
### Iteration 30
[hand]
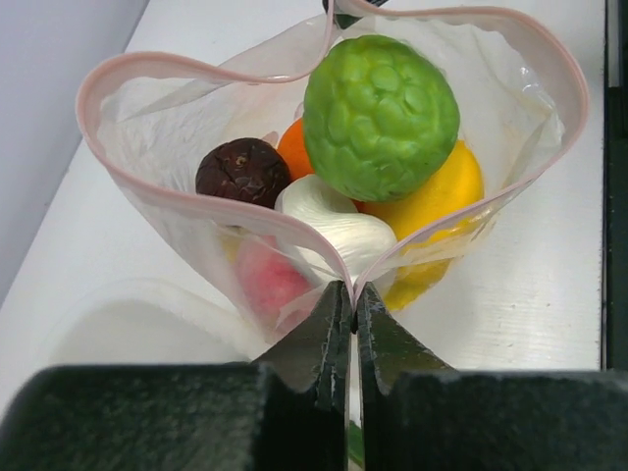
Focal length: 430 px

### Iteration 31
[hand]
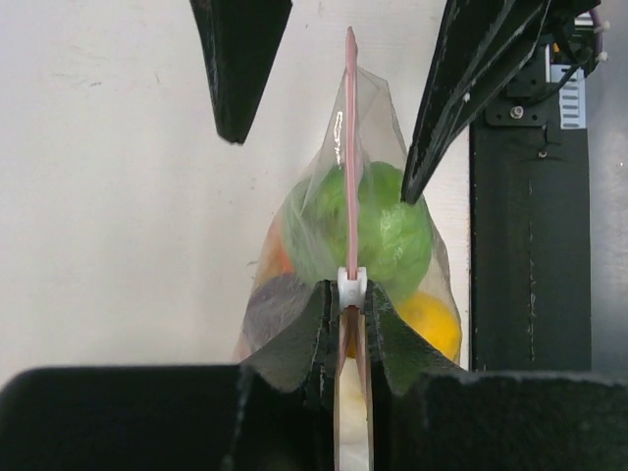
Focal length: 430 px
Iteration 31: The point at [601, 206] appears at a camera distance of 44 cm.
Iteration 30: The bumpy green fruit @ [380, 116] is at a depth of 17 cm.
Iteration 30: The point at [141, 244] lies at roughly 56 cm from the camera.
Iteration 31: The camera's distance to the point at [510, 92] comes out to 44 cm.
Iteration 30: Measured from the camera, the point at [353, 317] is 11 cm away.
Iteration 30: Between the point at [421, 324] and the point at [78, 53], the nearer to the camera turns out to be the point at [421, 324].
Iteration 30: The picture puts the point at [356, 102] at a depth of 17 cm.
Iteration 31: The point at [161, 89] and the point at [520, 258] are 44 cm apart.
